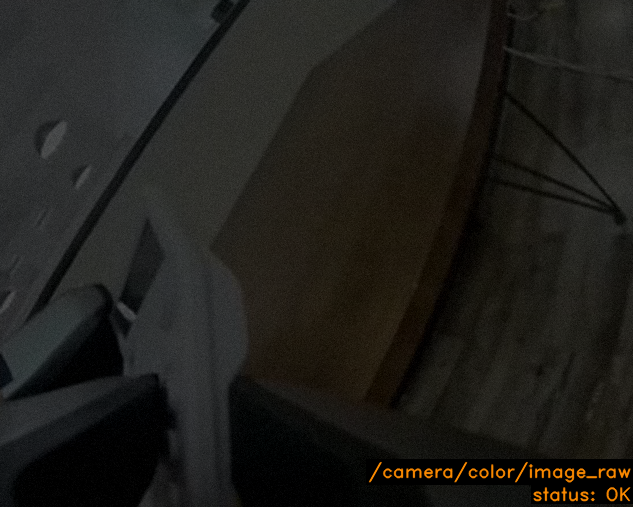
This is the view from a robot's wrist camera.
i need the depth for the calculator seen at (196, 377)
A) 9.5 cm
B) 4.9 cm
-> A)
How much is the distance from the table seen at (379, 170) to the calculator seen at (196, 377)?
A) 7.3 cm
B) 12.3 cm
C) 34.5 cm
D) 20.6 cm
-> C)
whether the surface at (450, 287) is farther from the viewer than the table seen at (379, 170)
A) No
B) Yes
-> B)
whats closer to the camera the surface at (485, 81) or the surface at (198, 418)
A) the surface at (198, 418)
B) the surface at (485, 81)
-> A)
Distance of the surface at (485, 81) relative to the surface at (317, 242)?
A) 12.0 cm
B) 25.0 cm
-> B)
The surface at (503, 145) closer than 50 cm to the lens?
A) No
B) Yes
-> A)
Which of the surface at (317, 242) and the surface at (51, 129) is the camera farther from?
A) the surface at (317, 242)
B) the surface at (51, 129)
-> B)
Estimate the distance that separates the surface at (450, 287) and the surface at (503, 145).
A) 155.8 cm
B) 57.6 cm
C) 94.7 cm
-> B)
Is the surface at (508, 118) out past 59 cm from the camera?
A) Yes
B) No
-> A)
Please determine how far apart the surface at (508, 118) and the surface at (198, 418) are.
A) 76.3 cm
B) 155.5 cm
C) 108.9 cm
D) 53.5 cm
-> B)
